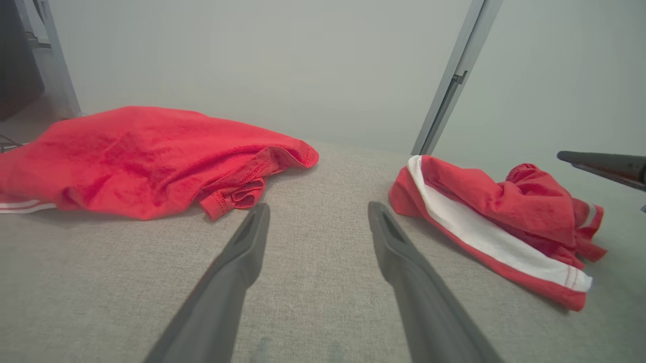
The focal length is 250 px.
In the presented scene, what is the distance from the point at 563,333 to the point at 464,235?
10.6 cm

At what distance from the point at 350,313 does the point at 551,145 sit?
3.002 ft

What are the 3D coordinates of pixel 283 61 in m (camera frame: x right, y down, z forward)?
(-0.095, -0.280, 0.617)

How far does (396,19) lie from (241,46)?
0.37m

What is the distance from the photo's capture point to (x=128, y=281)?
6.88 inches

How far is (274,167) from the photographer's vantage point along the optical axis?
0.28 meters

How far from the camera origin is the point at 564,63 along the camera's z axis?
0.63 meters

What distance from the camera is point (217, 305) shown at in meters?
0.06

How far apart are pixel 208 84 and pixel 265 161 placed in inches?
19.47

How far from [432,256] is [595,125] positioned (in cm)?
89.7

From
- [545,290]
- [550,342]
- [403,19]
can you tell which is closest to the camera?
[550,342]

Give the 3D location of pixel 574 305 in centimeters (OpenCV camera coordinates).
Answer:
(21.2, 11.1, 19.7)

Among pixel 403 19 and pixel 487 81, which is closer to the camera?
pixel 403 19

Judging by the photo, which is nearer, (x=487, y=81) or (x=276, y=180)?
(x=276, y=180)

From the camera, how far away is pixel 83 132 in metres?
0.22

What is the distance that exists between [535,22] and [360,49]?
43.5cm

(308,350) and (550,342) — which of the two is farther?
(550,342)

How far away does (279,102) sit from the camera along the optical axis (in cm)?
67.0

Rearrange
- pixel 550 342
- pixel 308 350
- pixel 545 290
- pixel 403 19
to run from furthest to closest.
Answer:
pixel 403 19 > pixel 545 290 > pixel 550 342 > pixel 308 350

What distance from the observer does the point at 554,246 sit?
228 mm

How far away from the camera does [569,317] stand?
0.20 metres

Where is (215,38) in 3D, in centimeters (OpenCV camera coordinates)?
(-25.2, -32.2, 58.3)

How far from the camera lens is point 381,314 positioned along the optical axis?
0.605 feet
